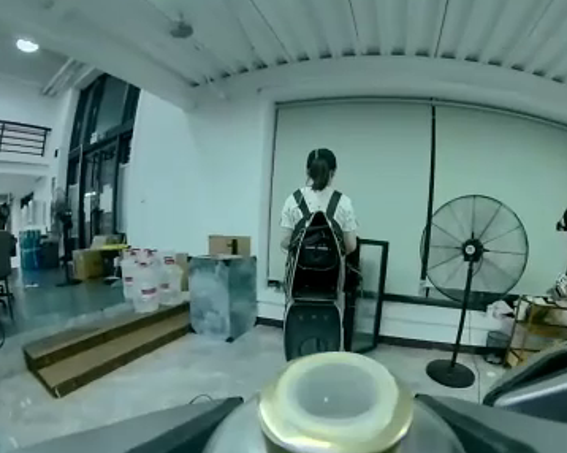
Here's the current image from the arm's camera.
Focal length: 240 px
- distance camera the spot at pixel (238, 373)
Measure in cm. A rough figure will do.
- 164 centimeters
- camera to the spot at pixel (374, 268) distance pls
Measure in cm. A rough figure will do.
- 204 centimeters
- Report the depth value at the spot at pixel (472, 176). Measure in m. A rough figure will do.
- 2.01 meters
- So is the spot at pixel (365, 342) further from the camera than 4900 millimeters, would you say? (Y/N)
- N
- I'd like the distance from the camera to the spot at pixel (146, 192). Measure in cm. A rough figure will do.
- 354 centimeters
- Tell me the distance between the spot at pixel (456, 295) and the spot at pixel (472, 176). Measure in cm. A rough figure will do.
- 131 centimeters
